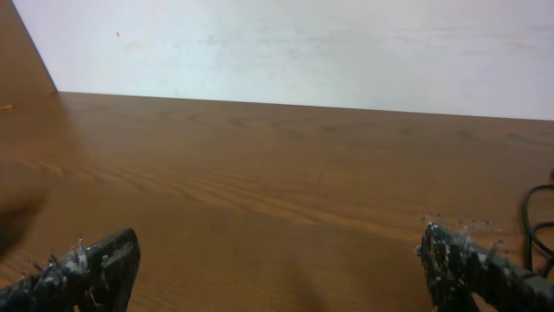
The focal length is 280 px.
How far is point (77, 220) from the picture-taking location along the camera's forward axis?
364 millimetres

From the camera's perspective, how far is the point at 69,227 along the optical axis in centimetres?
35.4

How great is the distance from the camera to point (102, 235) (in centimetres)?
33.9

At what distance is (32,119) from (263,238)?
736 millimetres

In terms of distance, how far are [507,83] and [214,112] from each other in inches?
22.09

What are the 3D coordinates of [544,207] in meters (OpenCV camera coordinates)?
(0.307, 0.060, 0.317)

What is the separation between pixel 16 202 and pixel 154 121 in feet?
0.91

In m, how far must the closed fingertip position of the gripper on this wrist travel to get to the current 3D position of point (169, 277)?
0.23

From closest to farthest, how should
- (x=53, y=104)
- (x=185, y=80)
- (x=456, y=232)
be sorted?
1. (x=456, y=232)
2. (x=185, y=80)
3. (x=53, y=104)

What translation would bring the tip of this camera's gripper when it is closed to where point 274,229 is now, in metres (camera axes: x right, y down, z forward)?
(0.001, 0.051, 0.230)

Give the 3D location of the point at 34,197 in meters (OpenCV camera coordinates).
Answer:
(-0.361, 0.064, 0.418)

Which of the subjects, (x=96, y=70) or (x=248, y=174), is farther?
(x=96, y=70)

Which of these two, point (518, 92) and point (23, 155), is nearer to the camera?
point (518, 92)

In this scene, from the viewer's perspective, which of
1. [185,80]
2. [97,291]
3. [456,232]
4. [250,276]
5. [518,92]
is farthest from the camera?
[185,80]

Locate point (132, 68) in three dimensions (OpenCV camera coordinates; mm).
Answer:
(-382, -232, 748)

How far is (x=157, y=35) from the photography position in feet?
2.20

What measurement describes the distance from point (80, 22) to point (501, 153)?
3.190ft

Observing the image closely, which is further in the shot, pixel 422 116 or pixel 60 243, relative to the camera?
pixel 422 116

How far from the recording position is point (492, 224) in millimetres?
302

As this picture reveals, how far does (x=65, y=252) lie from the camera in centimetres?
32.0

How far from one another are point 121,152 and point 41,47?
632 mm

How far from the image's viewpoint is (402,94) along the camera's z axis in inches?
21.47

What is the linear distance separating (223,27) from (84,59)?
0.48m

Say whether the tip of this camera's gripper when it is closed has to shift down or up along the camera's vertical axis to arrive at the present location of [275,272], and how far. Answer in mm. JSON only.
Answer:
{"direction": "down", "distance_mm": 81}

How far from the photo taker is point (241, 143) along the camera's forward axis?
0.50 metres

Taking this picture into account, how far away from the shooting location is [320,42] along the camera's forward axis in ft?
1.80

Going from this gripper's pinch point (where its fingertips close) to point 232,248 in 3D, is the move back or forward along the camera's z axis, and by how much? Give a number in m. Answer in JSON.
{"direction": "forward", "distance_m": 0.211}
